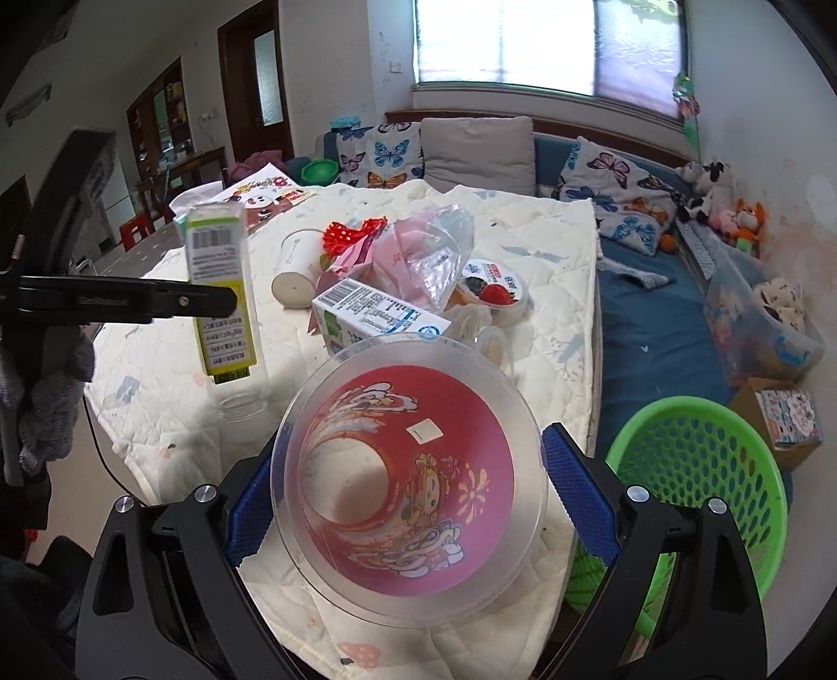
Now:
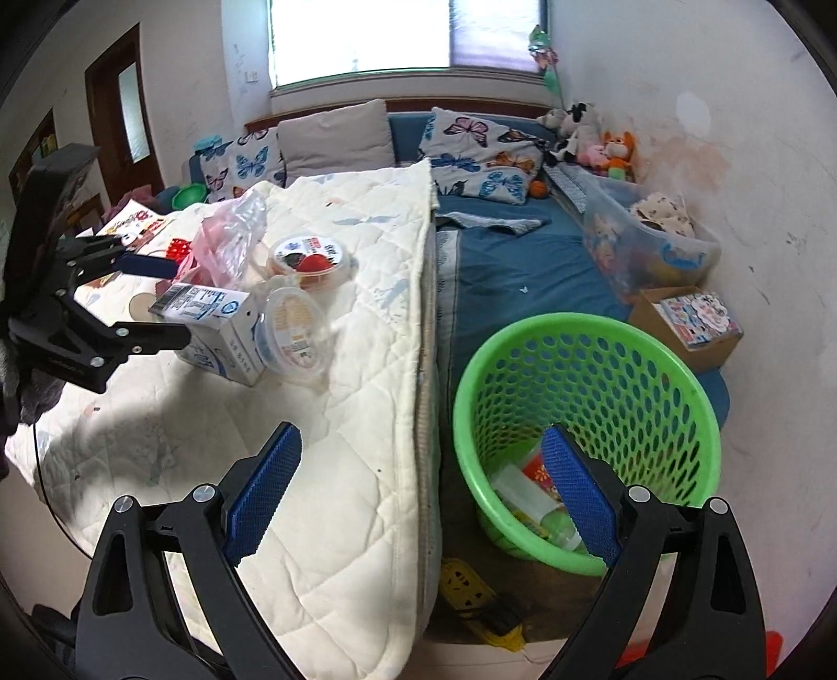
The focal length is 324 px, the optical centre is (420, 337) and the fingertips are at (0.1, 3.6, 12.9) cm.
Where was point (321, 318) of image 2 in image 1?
[504, 358]
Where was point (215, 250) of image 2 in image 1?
[407, 259]
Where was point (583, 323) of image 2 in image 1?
[713, 413]
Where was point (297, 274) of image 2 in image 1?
[484, 305]
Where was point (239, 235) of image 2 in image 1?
[443, 253]
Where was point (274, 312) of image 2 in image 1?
[479, 351]
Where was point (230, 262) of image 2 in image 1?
[431, 281]
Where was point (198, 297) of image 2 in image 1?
[382, 307]
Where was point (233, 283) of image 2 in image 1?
[429, 303]
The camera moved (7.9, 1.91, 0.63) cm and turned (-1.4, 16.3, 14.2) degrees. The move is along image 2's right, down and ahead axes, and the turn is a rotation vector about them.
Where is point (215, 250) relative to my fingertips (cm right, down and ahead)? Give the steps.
Match in image 1: (407, 259)
Lens distortion: too large to triangulate
Estimated depth ≈ 22.2 cm
Right of the camera ≈ -17.0 cm
Down from the camera ≈ -7.3 cm
From the fingertips = (right, down, depth) − fingertips = (-17.0, -7.3, 22.2) − (0.1, 3.6, 12.9) = (-17.1, -10.9, 9.3) cm
Between the fingers? no
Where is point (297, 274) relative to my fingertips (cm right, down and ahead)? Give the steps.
Match in image 1: (484, 305)
Lens distortion: too large to triangulate
Estimated depth ≈ 29.2 cm
Right of the camera ≈ -11.9 cm
Down from the camera ≈ -6.1 cm
From the fingertips = (right, down, depth) − fingertips = (-11.9, -6.1, 29.2) − (0.1, 3.6, 12.9) = (-12.0, -9.7, 16.3) cm
Between the fingers? no
